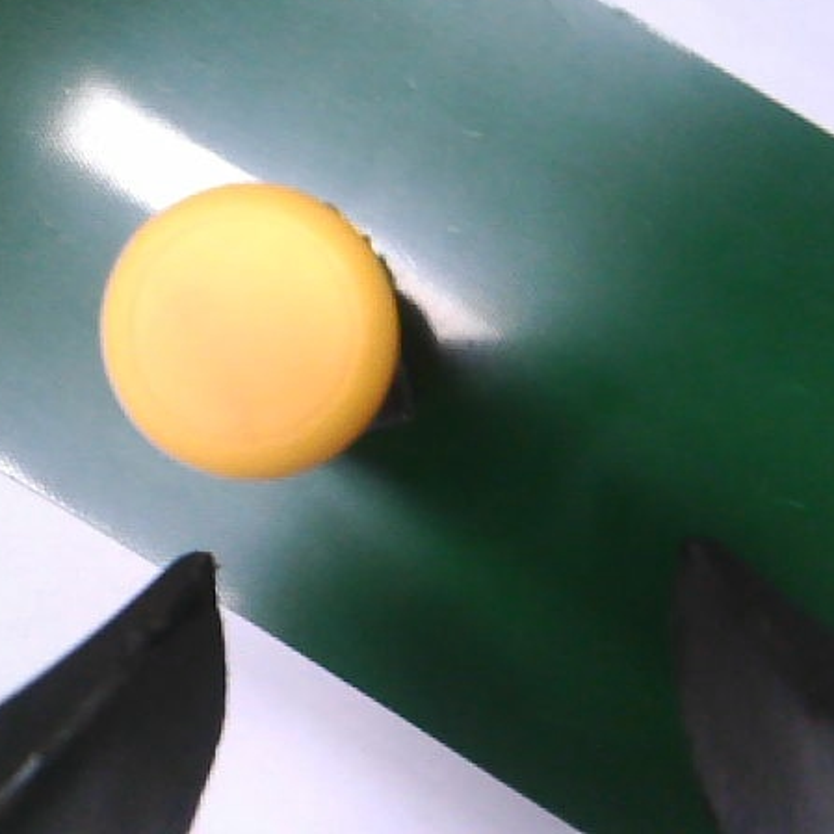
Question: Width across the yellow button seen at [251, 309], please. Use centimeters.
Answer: 3.9 cm

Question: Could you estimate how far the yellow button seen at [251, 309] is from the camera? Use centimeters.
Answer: 11.7 cm

